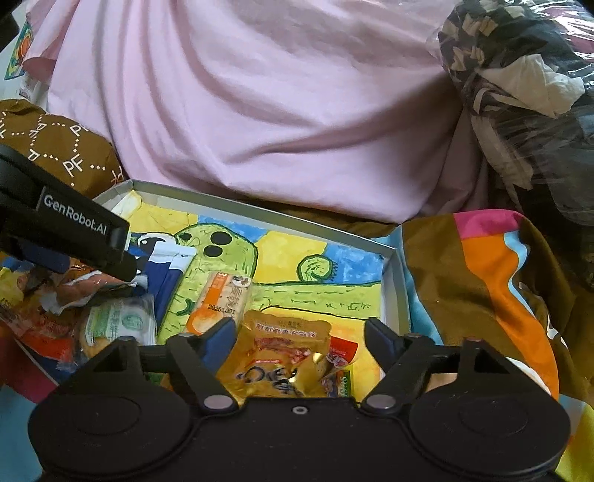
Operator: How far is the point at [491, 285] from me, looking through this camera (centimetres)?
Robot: 20.6 cm
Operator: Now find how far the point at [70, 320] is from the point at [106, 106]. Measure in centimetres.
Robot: 35.1 cm
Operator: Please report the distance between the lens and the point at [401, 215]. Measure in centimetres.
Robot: 39.5 cm
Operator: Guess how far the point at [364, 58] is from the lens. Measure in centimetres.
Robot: 36.6 cm
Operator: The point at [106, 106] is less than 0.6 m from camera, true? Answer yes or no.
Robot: Yes
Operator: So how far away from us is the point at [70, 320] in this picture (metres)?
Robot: 0.139 m
